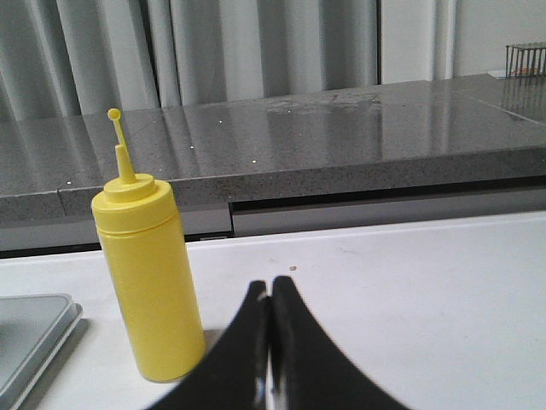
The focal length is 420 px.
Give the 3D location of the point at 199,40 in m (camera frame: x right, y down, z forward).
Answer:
(-0.185, -0.401, 1.096)

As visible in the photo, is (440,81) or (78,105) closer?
(440,81)

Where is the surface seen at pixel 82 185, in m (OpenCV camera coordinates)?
(-0.255, -0.013, 0.573)

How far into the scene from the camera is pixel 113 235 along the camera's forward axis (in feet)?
1.008

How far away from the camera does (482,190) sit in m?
0.581

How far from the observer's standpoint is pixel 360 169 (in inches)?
21.38

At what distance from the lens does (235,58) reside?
44.22 inches

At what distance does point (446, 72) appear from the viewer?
1050 millimetres

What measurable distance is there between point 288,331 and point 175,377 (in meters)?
0.322

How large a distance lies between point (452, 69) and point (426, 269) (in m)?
0.760

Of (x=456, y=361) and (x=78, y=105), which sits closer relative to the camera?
(x=456, y=361)

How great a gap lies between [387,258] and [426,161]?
13.7 centimetres

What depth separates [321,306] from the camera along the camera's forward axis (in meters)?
0.433

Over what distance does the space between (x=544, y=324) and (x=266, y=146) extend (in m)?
0.423

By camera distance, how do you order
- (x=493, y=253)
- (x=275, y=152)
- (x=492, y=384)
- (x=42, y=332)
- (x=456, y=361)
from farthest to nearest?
(x=275, y=152)
(x=493, y=253)
(x=42, y=332)
(x=456, y=361)
(x=492, y=384)

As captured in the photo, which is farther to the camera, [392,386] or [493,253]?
[493,253]

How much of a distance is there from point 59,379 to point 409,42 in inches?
38.95

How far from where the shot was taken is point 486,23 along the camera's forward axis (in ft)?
3.393

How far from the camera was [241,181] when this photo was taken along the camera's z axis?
21.81 inches

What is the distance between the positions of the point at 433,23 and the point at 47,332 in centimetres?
99.5

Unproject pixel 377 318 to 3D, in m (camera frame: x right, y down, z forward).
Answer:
(0.103, 0.118, 0.407)

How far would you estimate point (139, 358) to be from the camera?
356 mm

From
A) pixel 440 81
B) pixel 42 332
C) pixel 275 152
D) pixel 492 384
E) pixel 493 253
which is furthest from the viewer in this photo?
pixel 440 81
